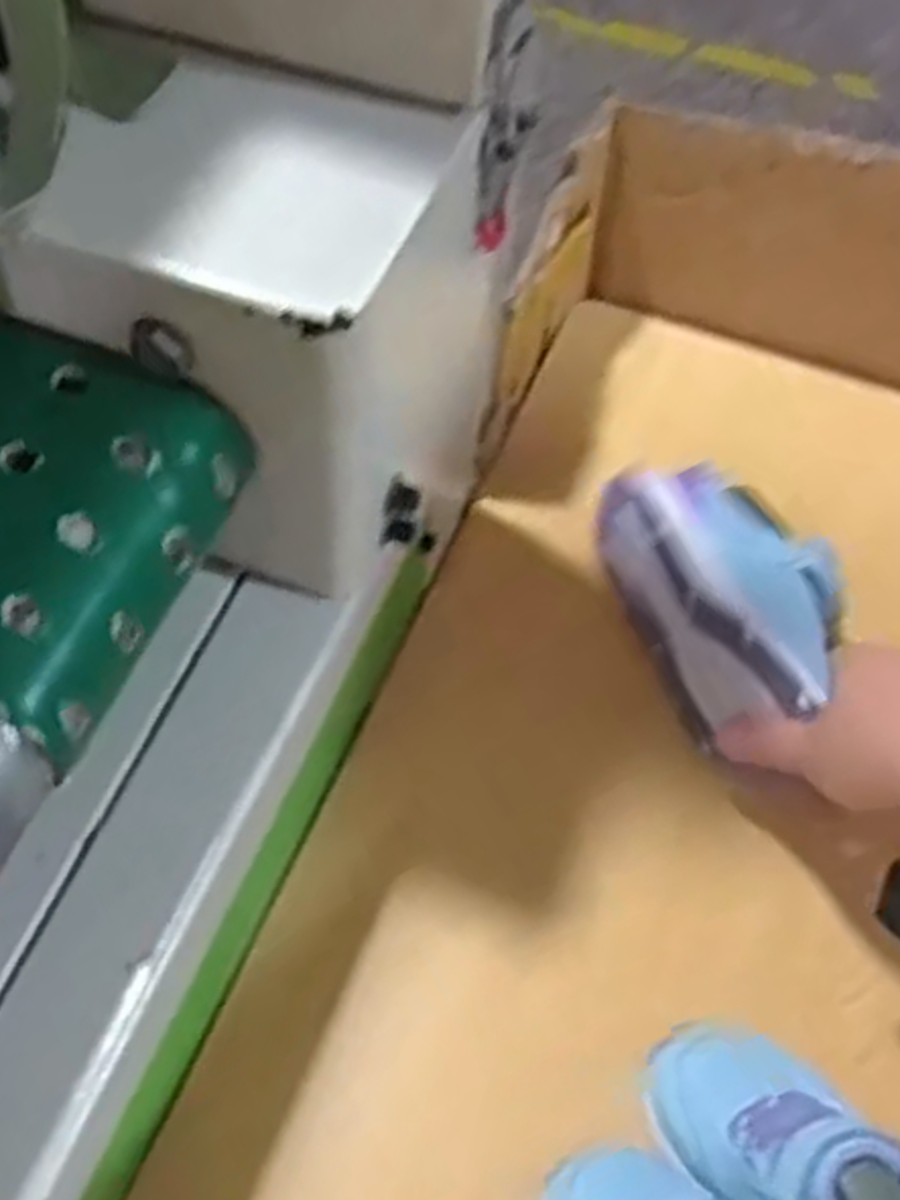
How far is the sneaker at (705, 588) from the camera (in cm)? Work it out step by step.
Opposite edges: (672, 472), (796, 719)
Real size across the view ≈ 13.7 cm
Size in pixels = √((796 − 672)² + (719 − 472)²) = 276 px
Focal length ≈ 1320 px
Distance = focal length × real size ÷ size in pixels = 1320 × 13.7 ÷ 276 = 65.5 cm
